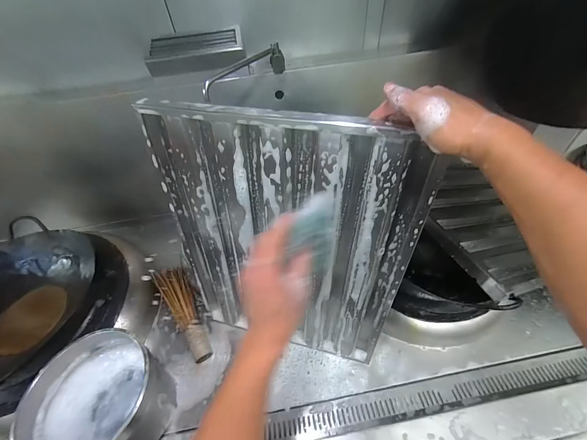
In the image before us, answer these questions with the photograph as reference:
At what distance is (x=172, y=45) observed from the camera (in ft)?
2.261

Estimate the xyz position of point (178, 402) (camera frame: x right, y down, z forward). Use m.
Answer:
(-0.283, 0.452, 0.666)

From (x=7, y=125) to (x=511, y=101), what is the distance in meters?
1.591

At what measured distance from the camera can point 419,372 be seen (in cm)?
66.9

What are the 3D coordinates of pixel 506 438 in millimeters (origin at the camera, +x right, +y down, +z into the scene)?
(421, 433, 531)

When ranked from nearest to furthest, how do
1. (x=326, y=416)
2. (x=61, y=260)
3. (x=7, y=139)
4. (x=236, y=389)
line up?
(x=236, y=389) < (x=326, y=416) < (x=61, y=260) < (x=7, y=139)

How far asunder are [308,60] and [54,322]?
1.013 metres

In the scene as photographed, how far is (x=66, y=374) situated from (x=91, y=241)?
331mm

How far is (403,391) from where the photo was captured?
0.645 meters

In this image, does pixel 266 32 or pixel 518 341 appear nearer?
pixel 518 341

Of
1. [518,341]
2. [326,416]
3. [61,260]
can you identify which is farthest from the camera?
[61,260]

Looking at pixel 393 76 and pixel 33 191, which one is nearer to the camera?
pixel 393 76

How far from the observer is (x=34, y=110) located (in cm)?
86.3

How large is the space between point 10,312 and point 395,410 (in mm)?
993

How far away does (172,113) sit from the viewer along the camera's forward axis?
39.2 centimetres

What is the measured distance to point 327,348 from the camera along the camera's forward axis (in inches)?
28.35

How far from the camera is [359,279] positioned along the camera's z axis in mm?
517

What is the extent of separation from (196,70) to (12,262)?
75.7 centimetres

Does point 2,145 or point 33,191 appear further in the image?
point 33,191

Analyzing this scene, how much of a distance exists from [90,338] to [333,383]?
22.16 inches

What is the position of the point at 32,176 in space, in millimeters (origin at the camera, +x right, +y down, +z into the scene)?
(-960, -161, 991)

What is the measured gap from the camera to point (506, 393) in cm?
61.9

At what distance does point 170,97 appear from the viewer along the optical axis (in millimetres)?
740
